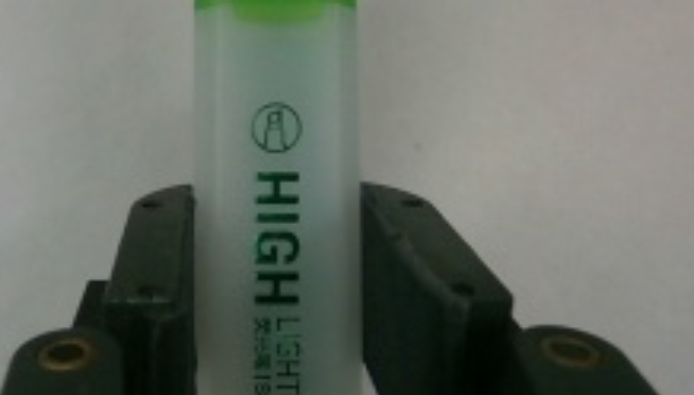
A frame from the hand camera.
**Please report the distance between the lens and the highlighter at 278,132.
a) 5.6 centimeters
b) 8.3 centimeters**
b) 8.3 centimeters

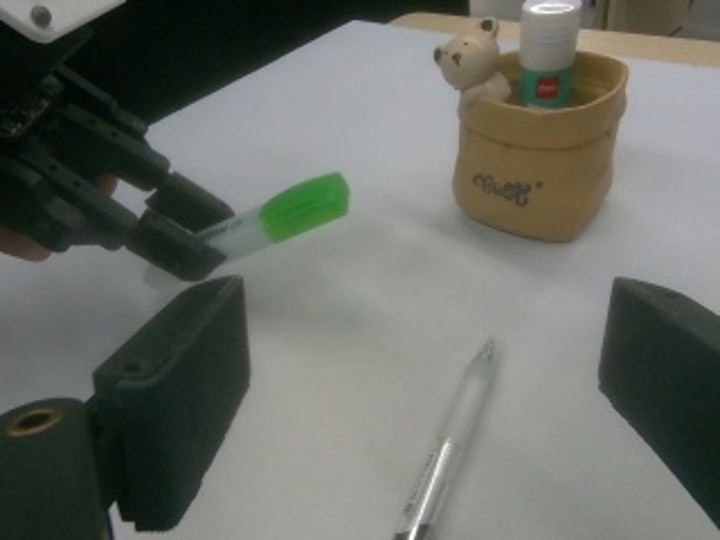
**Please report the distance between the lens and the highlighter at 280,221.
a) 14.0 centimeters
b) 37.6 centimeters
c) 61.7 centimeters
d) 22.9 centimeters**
d) 22.9 centimeters

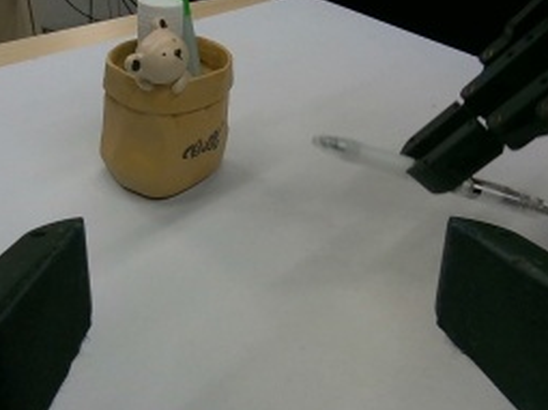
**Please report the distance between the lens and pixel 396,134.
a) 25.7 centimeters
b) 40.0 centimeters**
b) 40.0 centimeters

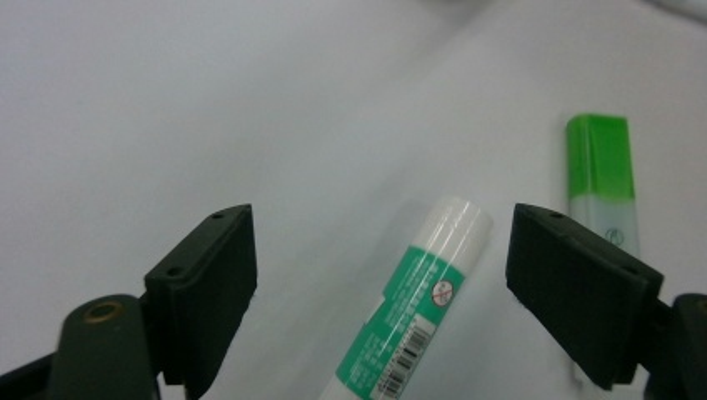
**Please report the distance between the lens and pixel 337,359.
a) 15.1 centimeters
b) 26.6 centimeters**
a) 15.1 centimeters

